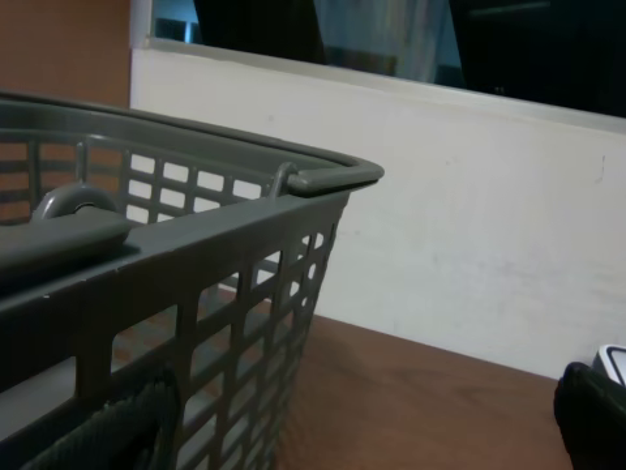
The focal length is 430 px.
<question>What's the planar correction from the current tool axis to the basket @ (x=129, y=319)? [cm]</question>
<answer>left 4.9 centimetres, up 1.7 centimetres</answer>
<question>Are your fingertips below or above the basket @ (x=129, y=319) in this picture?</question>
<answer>below</answer>
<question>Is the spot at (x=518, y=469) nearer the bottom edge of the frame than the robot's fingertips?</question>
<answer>yes</answer>
